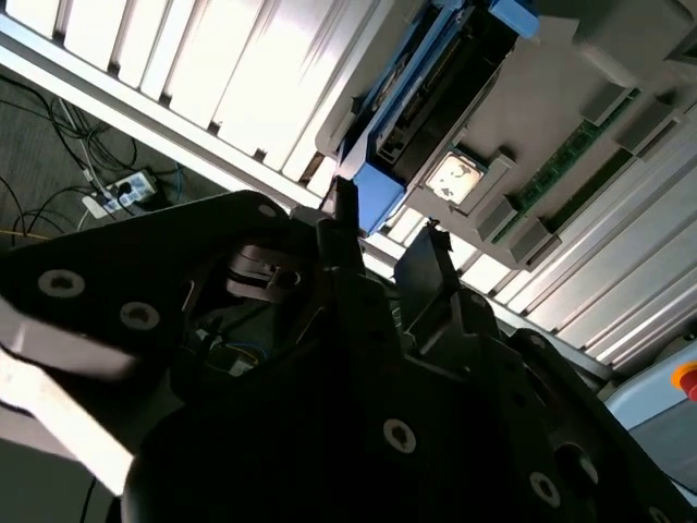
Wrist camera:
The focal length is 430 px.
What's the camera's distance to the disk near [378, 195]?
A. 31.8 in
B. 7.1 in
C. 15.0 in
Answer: B. 7.1 in
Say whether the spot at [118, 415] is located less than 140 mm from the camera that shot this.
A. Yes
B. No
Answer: A. Yes
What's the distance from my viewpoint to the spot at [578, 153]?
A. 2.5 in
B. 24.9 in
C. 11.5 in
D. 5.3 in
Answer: C. 11.5 in
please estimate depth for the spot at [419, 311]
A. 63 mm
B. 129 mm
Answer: B. 129 mm
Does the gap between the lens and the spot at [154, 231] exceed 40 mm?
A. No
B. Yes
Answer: B. Yes
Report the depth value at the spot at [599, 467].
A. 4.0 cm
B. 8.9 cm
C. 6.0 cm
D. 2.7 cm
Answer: B. 8.9 cm
